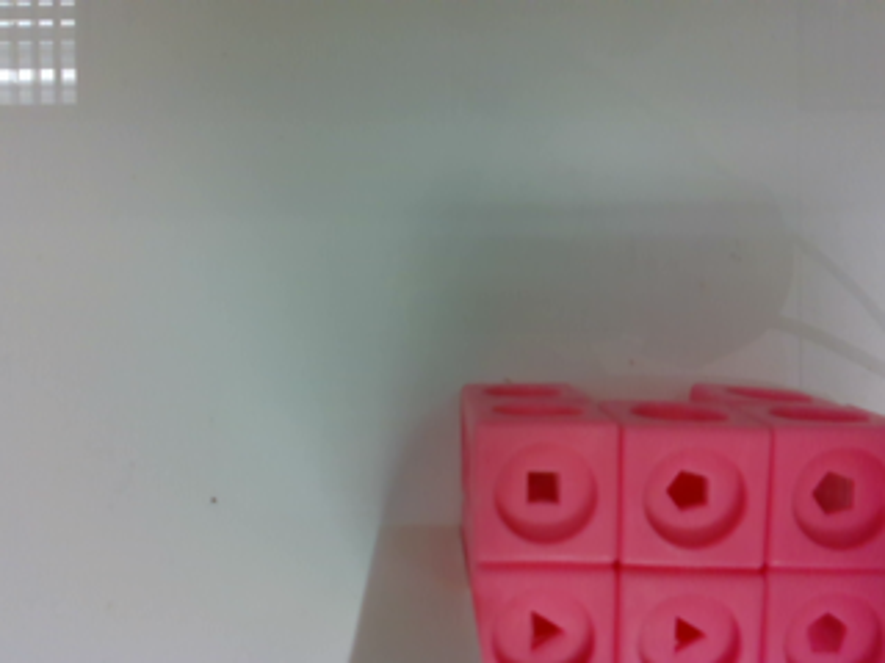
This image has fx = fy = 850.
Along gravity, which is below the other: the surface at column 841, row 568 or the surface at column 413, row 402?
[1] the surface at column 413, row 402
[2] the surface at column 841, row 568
[1] the surface at column 413, row 402
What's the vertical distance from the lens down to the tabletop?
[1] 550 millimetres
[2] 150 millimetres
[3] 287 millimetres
[2] 150 millimetres
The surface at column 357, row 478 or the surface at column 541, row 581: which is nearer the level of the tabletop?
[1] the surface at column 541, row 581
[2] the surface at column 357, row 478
[2] the surface at column 357, row 478
